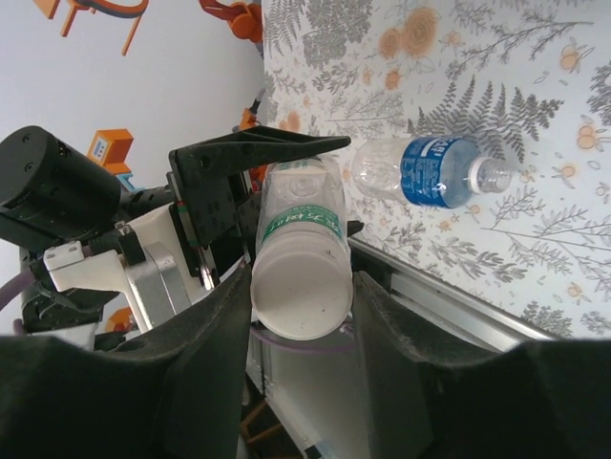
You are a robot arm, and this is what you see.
[request] Would the white-and-green bottle seen at 301,225 need a longer hook than the blue bottle seen at 430,172 to pull it in to the camera?
[reply] no
[request] To grab the blue bottle seen at 430,172 from the side while staying clear of the white cap seen at 299,295, approach from its right or left side, camera's view?
[reply] right
[request] Counting objects from the left edge of the photo, would the blue bottle seen at 430,172 be counted before the white-and-green bottle seen at 301,225?
[reply] no
[request] If this scene were split into depth-ordered layers for compositing, would the layer for the white cap seen at 299,295 sit below the layer for the blue bottle seen at 430,172?
[reply] no
